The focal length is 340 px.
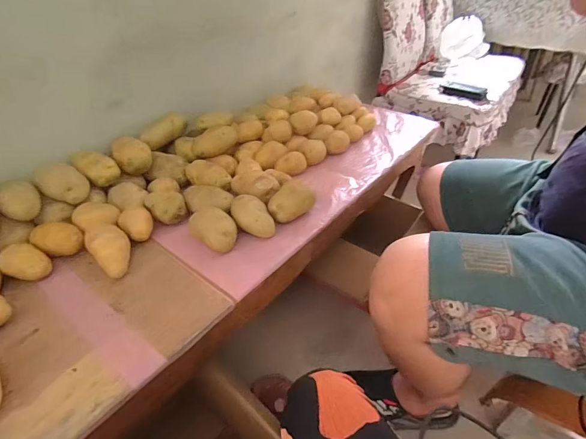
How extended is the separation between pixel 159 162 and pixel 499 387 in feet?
2.602

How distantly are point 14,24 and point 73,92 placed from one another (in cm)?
15.4

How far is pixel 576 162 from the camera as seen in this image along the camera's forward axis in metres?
0.522

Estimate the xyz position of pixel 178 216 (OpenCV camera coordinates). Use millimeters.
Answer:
(-208, -5, 610)

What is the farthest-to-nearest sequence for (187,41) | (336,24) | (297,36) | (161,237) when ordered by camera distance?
(336,24) → (297,36) → (187,41) → (161,237)

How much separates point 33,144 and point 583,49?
2075 mm

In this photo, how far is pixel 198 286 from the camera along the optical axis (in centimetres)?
50.4

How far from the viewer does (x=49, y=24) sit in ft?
2.248

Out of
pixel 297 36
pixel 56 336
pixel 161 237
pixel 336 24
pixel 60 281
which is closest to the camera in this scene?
pixel 56 336

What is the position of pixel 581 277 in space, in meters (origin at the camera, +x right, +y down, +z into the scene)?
(0.378, 0.077, 0.441)

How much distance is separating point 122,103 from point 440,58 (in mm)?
1433

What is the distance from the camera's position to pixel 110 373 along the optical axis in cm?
40.6

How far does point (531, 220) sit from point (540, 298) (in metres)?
0.263

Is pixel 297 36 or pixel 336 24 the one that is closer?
pixel 297 36

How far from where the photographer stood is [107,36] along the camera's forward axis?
0.786 metres

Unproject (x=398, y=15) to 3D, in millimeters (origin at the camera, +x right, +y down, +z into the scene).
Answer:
(398, -772, 1271)

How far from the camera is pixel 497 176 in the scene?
2.549 feet

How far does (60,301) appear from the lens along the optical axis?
0.490m

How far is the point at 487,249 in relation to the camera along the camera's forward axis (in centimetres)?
48.7

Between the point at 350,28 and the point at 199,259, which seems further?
the point at 350,28

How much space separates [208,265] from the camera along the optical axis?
53.4 cm

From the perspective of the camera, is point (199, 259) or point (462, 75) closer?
point (199, 259)

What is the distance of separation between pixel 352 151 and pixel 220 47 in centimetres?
50.0
